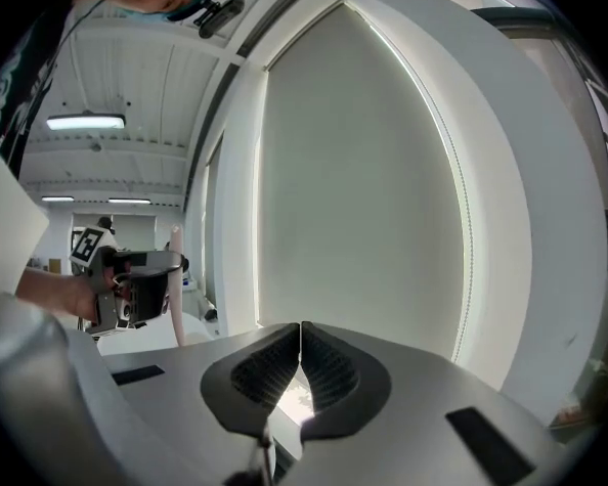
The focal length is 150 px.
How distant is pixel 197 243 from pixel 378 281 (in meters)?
2.80

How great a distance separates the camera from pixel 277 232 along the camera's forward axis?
26.73 inches

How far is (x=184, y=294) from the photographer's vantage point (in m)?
1.37

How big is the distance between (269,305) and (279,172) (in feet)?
2.10

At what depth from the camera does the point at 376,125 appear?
0.36m

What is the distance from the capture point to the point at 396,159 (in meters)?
0.33

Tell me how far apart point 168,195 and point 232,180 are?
4461 mm

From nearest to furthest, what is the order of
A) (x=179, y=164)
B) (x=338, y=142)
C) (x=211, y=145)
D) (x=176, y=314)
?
(x=176, y=314) < (x=338, y=142) < (x=211, y=145) < (x=179, y=164)

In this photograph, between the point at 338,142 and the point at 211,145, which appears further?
the point at 211,145

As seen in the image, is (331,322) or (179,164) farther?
(179,164)

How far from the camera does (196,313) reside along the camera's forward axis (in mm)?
1433

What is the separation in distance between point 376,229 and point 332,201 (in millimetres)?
168

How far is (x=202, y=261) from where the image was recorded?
7.563 feet

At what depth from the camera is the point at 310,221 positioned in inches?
21.28

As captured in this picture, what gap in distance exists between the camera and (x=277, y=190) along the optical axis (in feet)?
2.25

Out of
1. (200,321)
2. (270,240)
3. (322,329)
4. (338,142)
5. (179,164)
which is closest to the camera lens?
(322,329)

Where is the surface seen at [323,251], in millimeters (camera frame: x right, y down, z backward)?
(65, 27, -498)

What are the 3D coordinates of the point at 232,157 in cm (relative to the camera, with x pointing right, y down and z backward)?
(-40.4, -49.6, -77.5)

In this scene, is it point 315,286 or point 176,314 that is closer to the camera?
point 176,314

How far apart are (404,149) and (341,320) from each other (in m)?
0.50

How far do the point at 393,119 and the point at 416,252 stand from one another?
0.35 m

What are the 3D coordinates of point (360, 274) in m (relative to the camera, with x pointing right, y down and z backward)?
(0.155, 0.086, -0.404)

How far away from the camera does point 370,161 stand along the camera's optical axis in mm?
380
